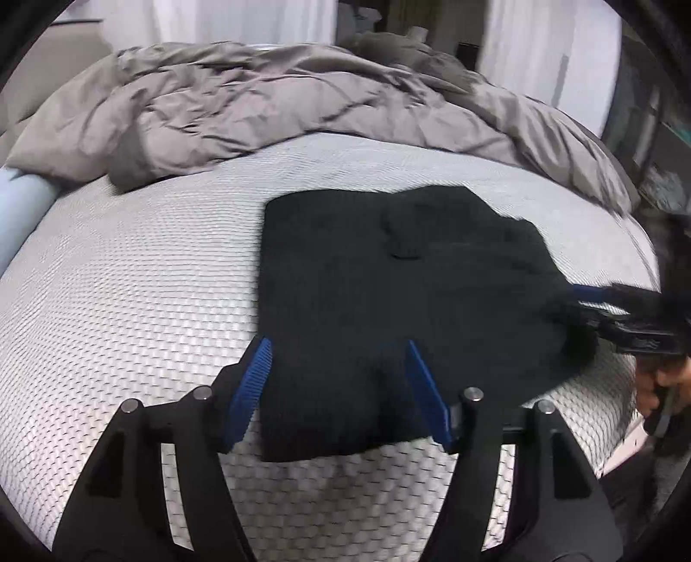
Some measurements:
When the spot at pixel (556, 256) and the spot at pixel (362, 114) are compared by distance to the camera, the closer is the spot at pixel (556, 256).
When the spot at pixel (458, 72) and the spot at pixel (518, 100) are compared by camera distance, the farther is the spot at pixel (458, 72).
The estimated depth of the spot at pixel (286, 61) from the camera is 63 centimeters.
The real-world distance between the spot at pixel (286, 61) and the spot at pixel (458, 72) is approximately 52 centimeters.
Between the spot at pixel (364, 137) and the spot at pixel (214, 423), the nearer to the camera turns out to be the spot at pixel (214, 423).
